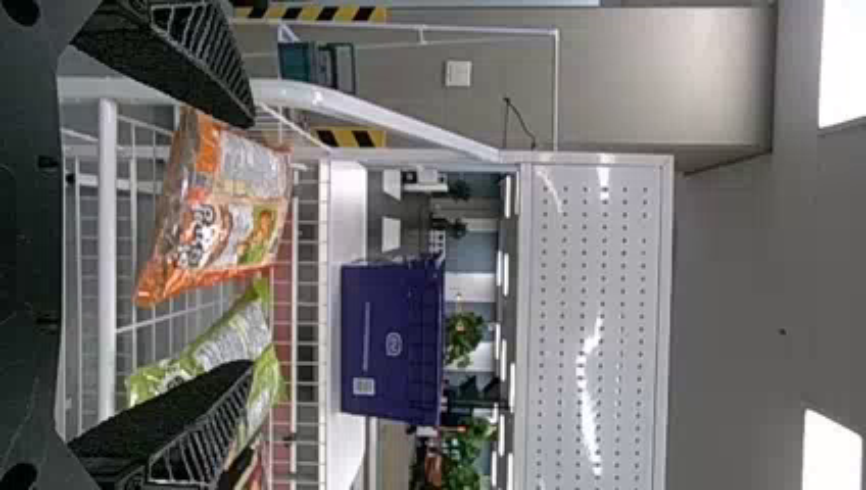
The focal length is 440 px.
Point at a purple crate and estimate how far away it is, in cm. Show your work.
Pixel: (393, 329)
Edge pixels: (392, 264), (392, 419)
Apparent size = 419 − 264 = 155 px
Real size ≈ 50.7 cm
Distance from the camera = focal length × real size / apparent size = 440 × 50.7 / 155 = 143.9 cm
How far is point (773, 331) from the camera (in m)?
2.10
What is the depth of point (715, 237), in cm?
259.7
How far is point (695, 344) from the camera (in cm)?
280.1
